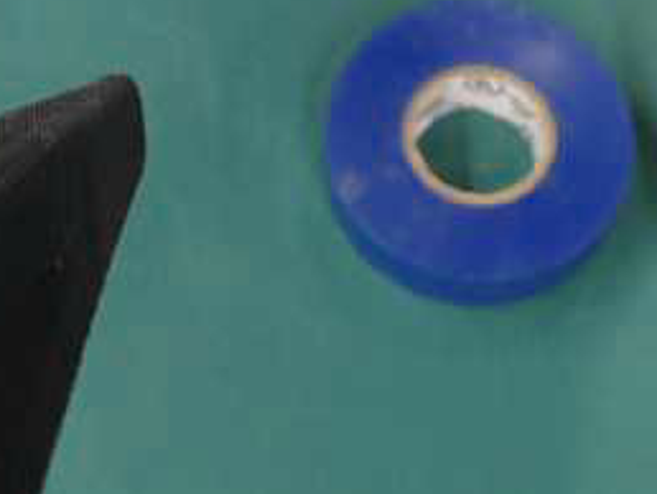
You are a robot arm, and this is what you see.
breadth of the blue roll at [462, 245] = 2.8 in
